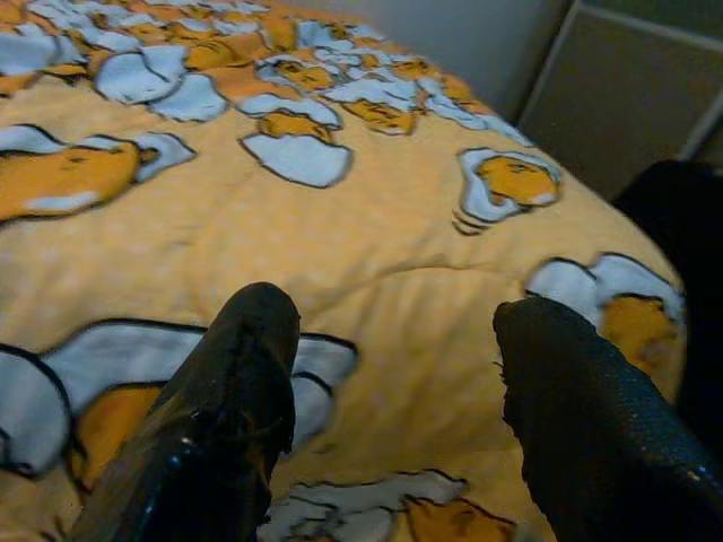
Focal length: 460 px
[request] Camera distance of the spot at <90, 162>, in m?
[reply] 0.428m.
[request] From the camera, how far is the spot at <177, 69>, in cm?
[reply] 66.9cm.
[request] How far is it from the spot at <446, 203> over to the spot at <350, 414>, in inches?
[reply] 10.3in.
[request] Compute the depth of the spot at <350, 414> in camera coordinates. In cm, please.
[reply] 44.7cm.
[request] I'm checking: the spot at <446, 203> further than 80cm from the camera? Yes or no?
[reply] No.
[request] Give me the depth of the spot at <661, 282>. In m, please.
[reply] 0.558m.
